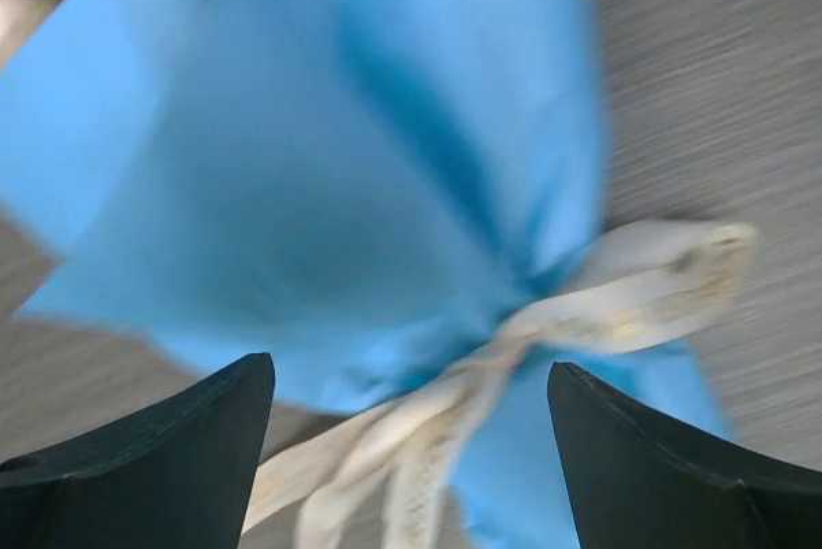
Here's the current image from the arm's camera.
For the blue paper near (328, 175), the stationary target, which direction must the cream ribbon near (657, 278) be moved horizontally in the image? left
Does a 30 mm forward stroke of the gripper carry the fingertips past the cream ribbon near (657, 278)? No.
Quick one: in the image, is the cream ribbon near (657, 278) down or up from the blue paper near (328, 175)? down
